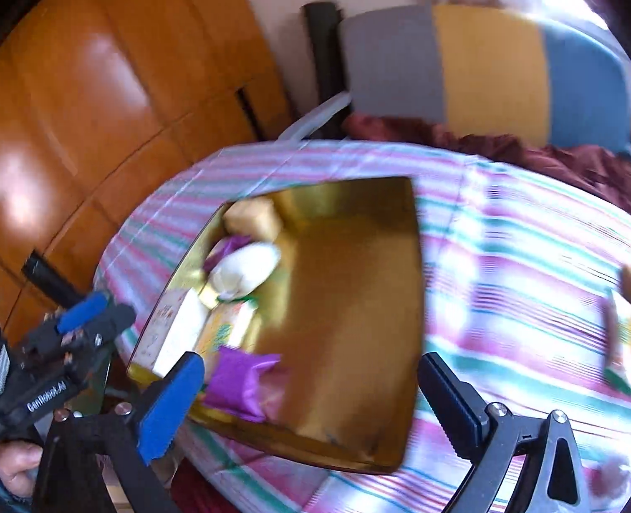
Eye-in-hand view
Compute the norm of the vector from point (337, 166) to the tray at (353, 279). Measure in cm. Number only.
24.9
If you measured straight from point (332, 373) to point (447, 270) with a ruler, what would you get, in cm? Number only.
14.7
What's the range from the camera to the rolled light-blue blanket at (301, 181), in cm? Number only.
no rolled light-blue blanket visible
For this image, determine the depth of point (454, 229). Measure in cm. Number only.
26.1
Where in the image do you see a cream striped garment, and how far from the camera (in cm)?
not in this picture
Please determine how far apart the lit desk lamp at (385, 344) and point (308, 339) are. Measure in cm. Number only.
no lit desk lamp visible
